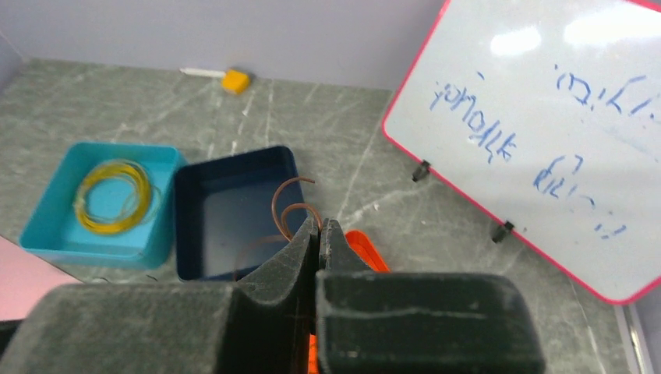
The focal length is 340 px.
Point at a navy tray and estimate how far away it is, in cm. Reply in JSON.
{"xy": [226, 187], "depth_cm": 55.8}
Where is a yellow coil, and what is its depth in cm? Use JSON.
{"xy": [125, 171], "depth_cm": 56.3}
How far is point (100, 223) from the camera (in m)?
0.52
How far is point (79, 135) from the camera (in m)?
0.62
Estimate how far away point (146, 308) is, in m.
0.03
